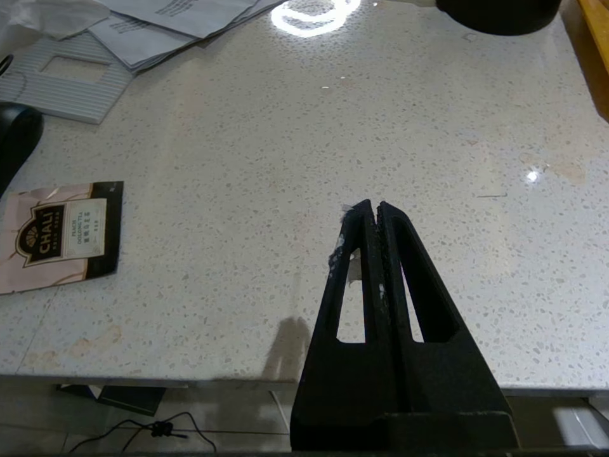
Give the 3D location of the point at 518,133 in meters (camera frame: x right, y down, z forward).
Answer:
(0.195, -0.087, 0.356)

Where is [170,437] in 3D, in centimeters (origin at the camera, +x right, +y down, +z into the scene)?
(-33.1, 51.7, 102.8)

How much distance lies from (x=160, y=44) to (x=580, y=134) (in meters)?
0.43

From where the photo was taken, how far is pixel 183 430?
1.03 m

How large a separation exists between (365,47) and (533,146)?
200 millimetres

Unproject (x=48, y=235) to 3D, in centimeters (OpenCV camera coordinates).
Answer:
(-20.4, 0.6, 34.0)

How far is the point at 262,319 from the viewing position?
11.59 inches

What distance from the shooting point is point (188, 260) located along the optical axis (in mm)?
322

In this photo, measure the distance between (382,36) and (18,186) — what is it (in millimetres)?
381

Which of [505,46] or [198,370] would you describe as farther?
[505,46]

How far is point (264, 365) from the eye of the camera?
280mm

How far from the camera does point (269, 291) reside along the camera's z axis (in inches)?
11.97

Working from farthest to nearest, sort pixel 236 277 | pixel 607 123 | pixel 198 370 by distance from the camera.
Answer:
pixel 607 123
pixel 236 277
pixel 198 370

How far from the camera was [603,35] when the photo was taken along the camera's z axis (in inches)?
14.73

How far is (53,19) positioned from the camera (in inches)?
18.21

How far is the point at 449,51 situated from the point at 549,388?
13.17 inches

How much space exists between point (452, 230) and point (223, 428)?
92.9cm

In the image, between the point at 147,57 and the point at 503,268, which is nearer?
the point at 503,268

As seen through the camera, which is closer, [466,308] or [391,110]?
[466,308]

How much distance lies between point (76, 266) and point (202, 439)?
0.86 metres

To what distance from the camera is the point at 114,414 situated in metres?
1.05

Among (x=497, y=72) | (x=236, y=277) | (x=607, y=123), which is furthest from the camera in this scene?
(x=497, y=72)

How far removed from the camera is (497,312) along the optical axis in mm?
283
